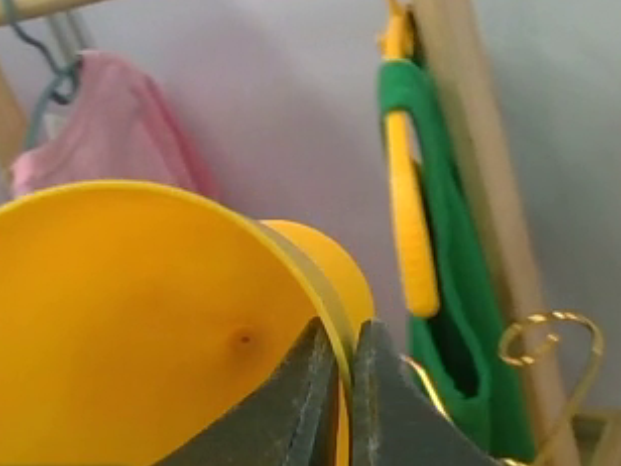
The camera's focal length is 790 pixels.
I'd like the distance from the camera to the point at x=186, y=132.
about 96.5 centimeters
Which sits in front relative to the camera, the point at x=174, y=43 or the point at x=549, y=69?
the point at x=549, y=69
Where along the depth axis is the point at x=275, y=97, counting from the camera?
about 85.2 centimeters
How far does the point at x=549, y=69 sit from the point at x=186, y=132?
about 46.9 centimeters
